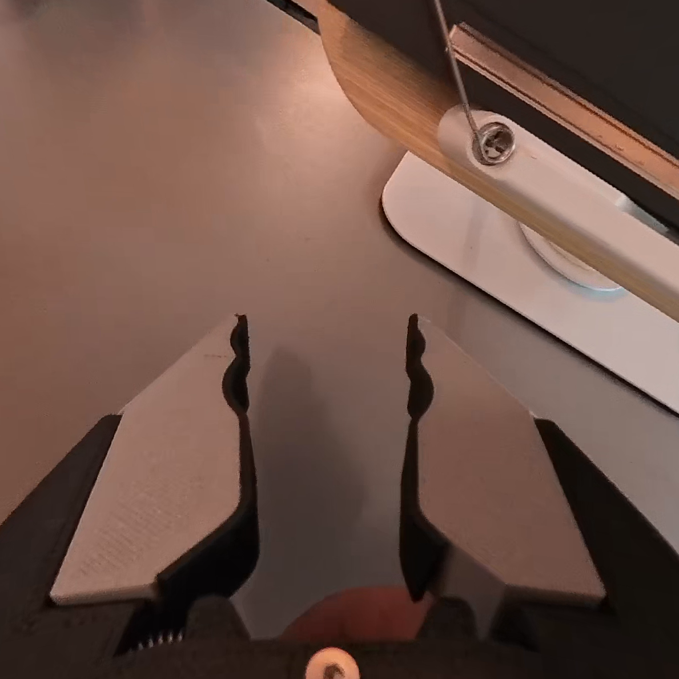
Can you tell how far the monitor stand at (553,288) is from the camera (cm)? 26 centimeters
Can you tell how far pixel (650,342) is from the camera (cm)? 27 centimeters
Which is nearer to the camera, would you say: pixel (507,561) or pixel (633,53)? pixel (507,561)
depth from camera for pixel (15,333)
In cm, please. 15 centimeters
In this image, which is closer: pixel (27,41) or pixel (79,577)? pixel (79,577)
